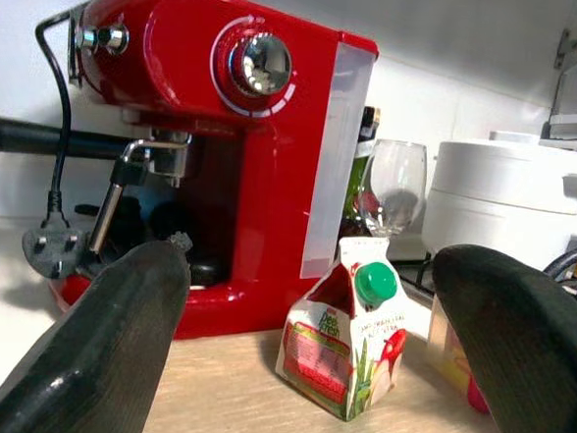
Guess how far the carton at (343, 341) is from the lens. Depth: 26.7 centimetres.
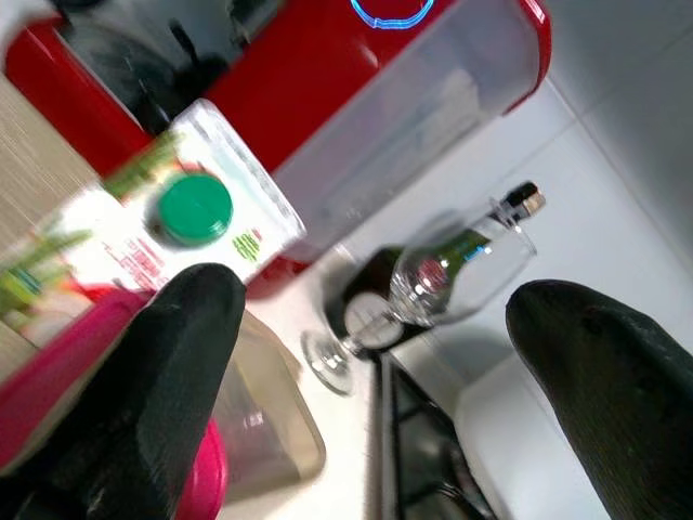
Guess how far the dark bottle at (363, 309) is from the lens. Depth: 42.2 centimetres.
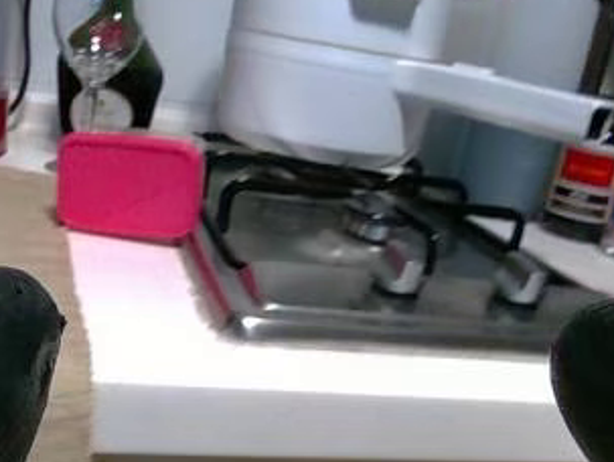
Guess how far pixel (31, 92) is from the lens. Depth: 84.8 centimetres.
